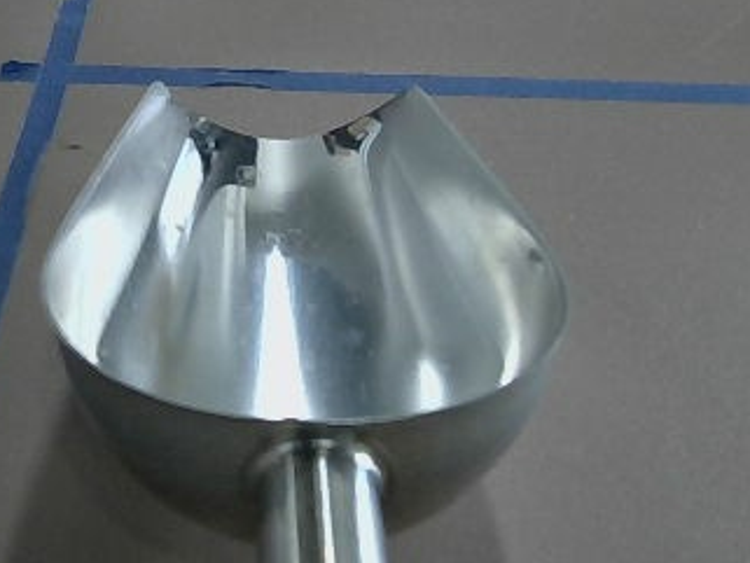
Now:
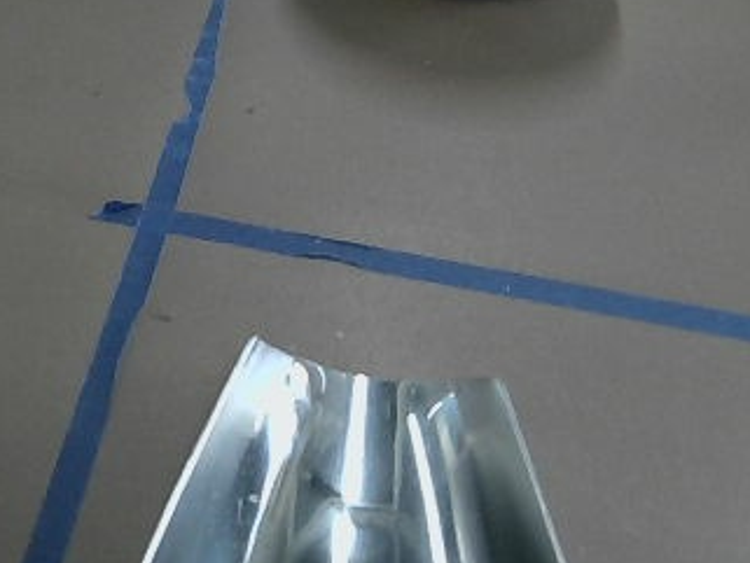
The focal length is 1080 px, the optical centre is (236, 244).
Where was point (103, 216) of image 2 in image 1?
[1, 76]
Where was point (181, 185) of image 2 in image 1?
[77, 45]
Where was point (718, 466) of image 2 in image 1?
[653, 199]
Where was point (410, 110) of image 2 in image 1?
out of view
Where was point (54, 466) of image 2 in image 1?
out of view
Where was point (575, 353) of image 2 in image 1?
[495, 130]
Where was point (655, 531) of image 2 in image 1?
[601, 257]
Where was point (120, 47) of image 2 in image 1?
out of view
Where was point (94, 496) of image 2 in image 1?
[16, 296]
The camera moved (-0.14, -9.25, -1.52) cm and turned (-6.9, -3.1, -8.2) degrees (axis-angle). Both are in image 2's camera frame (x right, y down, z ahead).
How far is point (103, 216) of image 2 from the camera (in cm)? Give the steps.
Match in image 1: (1, 76)
Lens distortion: small
Corrected for the turn = (1, 76) rotated by (6.9, 3.1, 8.2) degrees = (92, -86)
Disparity in y = -86 − 216 = -302 px
Pixels from centre = -86 − 244 = -330 px
Depth = (focal length × move down − pixels from centre × move ahead) ÷ disparity = (1080 × (-9.25) − (-330) × (-1.52)) ÷ (-302) = (-9990 − 501.6) ÷ (-302) = -10491.6 ÷ (-302) = 34.7 cm
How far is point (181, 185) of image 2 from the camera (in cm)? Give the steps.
Match in image 1: (77, 45)
Lens distortion: small
Corrected for the turn = (77, 45) rotated by (6.9, 3.1, 8.2) degrees = (172, -108)
Disparity in y = -108 − 185 = -293 px
Pixels from centre = -108 − 244 = -352 px
Depth = (focal length × move down − pixels from centre × move ahead) ÷ disparity = (1080 × (-9.25) − (-352) × (-1.52)) ÷ (-293) = (-9990 − 535.04) ÷ (-293) = -10525.04 ÷ (-293) = 35.9 cm
